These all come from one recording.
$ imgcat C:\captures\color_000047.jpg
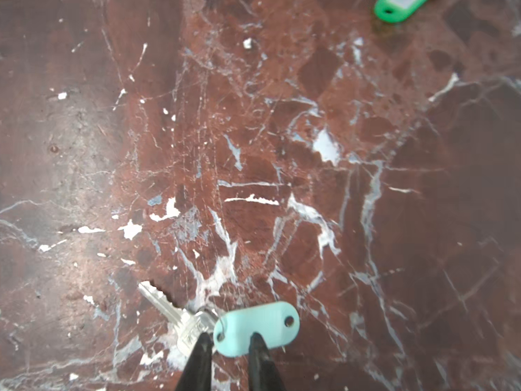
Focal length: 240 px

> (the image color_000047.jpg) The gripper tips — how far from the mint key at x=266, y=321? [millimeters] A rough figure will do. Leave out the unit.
45
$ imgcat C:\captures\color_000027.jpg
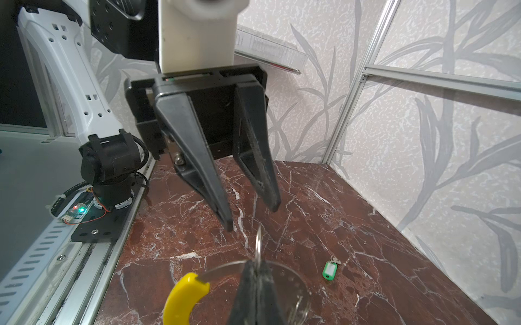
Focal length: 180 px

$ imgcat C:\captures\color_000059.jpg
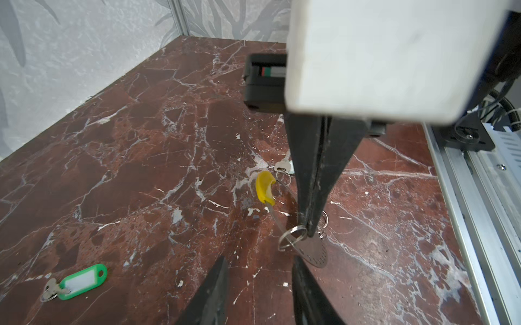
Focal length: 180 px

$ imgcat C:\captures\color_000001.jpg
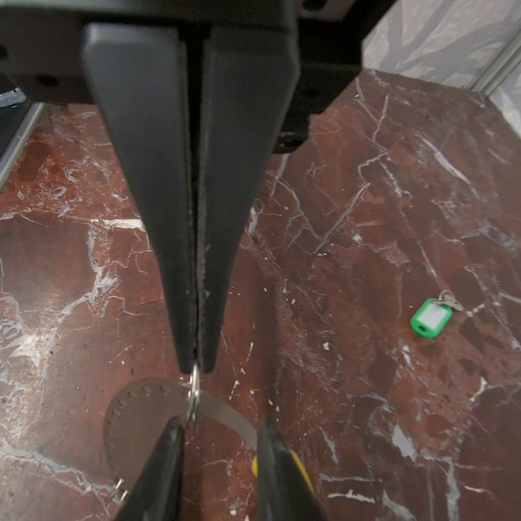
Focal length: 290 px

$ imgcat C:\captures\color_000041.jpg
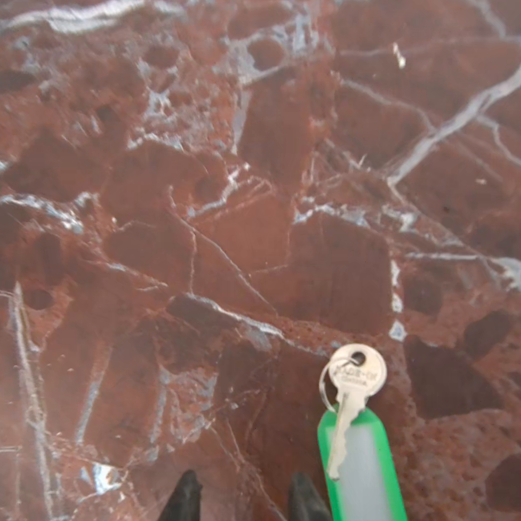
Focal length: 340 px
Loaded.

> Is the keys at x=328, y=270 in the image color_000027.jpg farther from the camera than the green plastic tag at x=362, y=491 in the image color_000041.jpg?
yes
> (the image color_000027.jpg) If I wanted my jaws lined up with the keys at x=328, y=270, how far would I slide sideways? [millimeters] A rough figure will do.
157 to the right
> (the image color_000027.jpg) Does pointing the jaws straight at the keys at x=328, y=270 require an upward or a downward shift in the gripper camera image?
down
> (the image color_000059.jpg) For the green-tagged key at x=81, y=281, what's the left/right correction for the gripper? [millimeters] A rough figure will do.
195 to the left
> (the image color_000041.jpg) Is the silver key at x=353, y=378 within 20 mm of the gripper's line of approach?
no
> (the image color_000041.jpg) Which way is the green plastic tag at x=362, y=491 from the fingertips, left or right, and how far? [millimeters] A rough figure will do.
40 to the right
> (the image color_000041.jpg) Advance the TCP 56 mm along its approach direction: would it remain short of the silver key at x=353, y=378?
no
